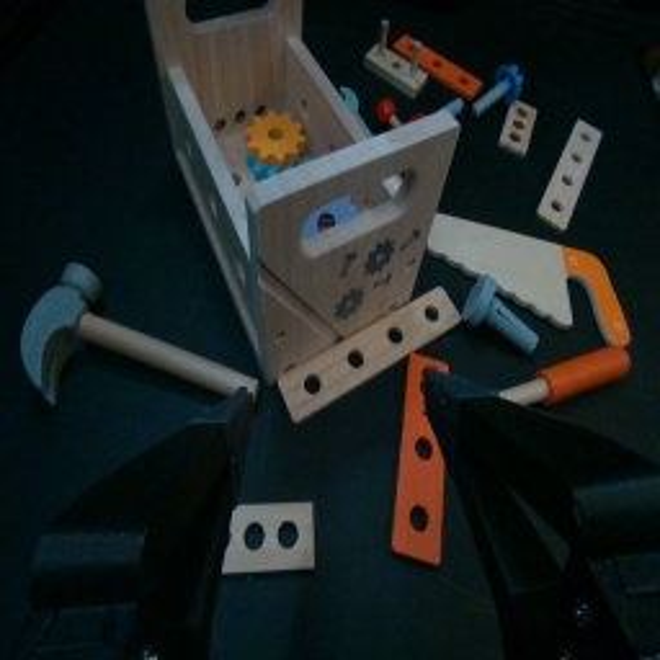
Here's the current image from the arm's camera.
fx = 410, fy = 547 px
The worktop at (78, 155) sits 359 mm from the camera.
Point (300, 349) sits 278 mm from the camera.
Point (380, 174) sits 216 mm from the camera.
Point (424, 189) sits 245 mm from the camera.
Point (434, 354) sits 310 mm from the camera.
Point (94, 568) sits 69 mm from the camera.
